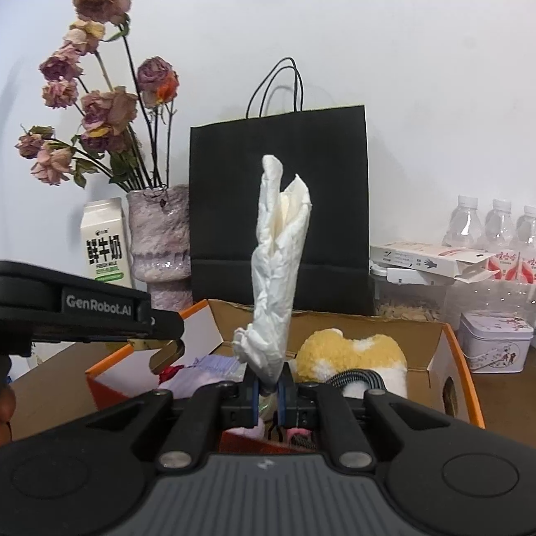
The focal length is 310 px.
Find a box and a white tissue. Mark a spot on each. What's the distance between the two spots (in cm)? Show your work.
Box: at (493, 339), depth ≈ 30.5 cm
White tissue: at (283, 220), depth ≈ 10.2 cm
Difference across the image ≈ 29.1 cm
Depth difference = 30.5 - 10.2 = 20.3 cm
Straight-line distance = √(difference across the image² + depth difference²) = √(29.1² + 20.3²) = 35.5 cm
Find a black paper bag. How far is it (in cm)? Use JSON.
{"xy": [322, 146], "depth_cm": 32.7}
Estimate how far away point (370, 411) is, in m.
0.08
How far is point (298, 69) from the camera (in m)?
0.40
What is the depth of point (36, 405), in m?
0.29
